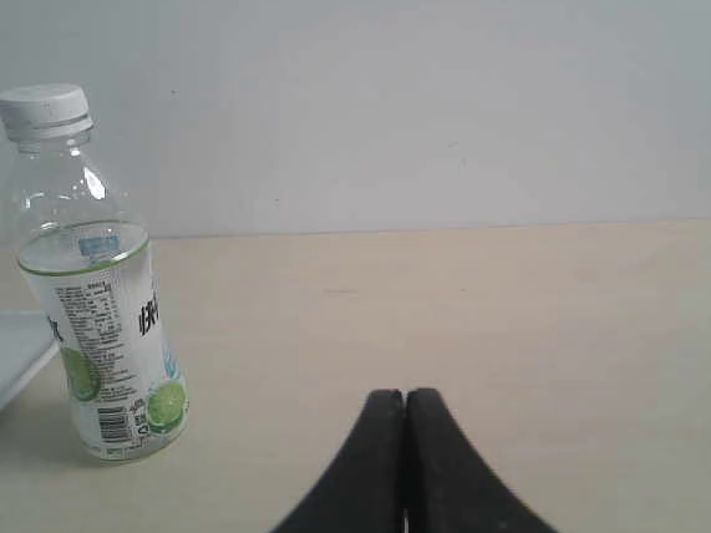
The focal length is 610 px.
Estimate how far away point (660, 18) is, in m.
0.583
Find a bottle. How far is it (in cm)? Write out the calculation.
Position in the image: (101, 303)
Edges: (41, 85), (135, 457)
Span in pixels = √((135 − 41)² + (457 − 85)²) = 384 px
True span ≈ 21.6 cm
Depth = focal length × true span / span in pixels = 610 × 21.6 / 384 = 34.3 cm
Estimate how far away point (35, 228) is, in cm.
30.8
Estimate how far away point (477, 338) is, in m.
0.478
